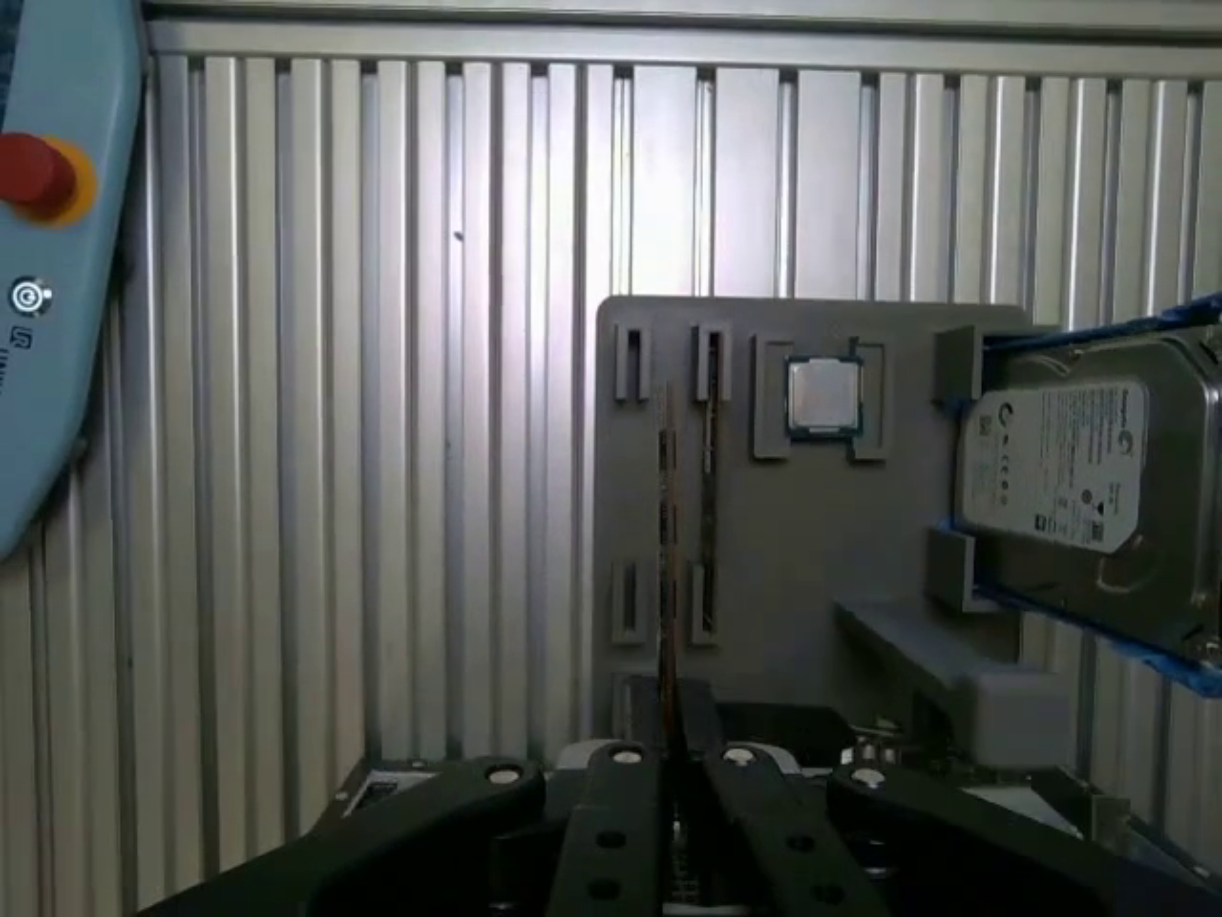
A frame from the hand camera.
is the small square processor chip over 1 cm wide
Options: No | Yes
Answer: Yes
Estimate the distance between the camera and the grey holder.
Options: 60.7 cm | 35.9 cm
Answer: 35.9 cm
